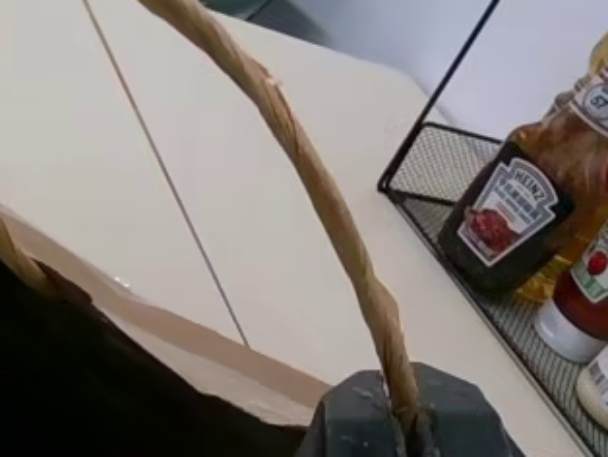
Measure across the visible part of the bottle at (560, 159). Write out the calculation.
Actual size: about 7.0 cm
Opposite edges: (521, 128), (605, 196)
Size in the image = sqrt((605 - 521)^2 + (196 - 128)^2) = 108 px
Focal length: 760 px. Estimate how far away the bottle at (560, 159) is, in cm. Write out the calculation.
Depth = focal length * actual size / size in the image = 760 * 7.0 / 108 = 49.3 cm
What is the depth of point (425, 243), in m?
0.56
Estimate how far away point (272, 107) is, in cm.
8.7
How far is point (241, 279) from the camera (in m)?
0.41
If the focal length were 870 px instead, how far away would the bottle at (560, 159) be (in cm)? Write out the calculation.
Depth = focal length * actual size / size in the image = 870 * 7.0 / 108 = 56.4 cm
